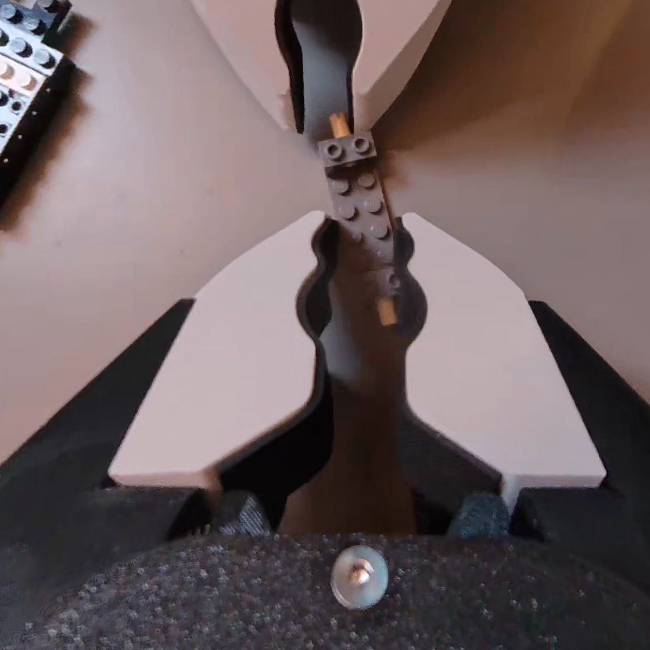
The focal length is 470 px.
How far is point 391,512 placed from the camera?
147 mm

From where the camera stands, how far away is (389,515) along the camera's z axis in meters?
0.15

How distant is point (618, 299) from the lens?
0.14m

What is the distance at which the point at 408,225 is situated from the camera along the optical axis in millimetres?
114

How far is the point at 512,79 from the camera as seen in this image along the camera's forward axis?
13.7cm

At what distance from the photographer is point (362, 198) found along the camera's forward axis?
14.1cm

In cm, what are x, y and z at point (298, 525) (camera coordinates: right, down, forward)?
(-0.6, 5.7, 14.9)

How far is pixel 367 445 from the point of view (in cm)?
14.7

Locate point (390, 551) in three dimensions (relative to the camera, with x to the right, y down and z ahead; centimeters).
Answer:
(0.8, 2.4, 5.5)

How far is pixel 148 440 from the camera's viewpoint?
0.237ft

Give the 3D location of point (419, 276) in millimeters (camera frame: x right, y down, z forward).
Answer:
(21, -11, 97)

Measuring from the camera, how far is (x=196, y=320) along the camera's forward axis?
0.09 meters
